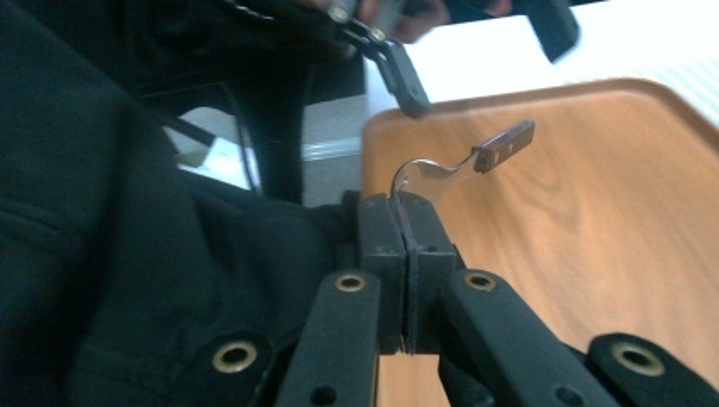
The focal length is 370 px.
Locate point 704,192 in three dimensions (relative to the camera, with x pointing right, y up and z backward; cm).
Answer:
(23.1, 0.7, -24.5)

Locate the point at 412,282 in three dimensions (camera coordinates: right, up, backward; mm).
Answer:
(12, -18, -81)

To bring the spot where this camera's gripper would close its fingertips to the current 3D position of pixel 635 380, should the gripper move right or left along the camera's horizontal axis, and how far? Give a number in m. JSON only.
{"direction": "right", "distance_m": 0.030}

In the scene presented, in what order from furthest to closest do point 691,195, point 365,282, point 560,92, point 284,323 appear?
point 560,92 → point 691,195 → point 284,323 → point 365,282

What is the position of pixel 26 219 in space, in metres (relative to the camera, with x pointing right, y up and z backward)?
(-0.144, -0.007, -0.159)

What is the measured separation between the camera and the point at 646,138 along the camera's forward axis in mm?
288

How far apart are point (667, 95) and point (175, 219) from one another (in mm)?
397

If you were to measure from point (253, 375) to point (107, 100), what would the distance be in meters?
0.21

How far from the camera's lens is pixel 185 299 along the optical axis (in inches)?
8.88

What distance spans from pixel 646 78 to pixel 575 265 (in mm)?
242

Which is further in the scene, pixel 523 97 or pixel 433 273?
pixel 523 97

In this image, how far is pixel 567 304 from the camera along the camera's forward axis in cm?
21.0

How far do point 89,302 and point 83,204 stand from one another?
52mm

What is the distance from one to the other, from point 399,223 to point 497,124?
27.2 centimetres

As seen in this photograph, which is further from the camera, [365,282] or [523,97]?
[523,97]

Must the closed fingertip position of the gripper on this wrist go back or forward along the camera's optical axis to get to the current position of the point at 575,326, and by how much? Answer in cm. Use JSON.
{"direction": "forward", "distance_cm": 8.8}

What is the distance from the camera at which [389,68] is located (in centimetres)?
19.8

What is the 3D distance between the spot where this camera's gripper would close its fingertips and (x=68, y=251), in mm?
157

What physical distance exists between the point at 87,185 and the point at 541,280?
25.9 cm

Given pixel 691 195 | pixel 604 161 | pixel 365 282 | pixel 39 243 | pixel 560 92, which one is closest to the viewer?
pixel 365 282

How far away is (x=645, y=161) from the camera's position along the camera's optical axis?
27.2cm

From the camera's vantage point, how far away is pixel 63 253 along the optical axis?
0.17 meters

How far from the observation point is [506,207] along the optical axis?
266 millimetres

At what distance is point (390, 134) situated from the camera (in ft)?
1.14

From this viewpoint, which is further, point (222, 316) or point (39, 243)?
point (222, 316)

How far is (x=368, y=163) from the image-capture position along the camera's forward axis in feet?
1.06

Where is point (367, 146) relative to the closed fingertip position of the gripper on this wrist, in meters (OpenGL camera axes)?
(-0.001, 0.058, -0.225)
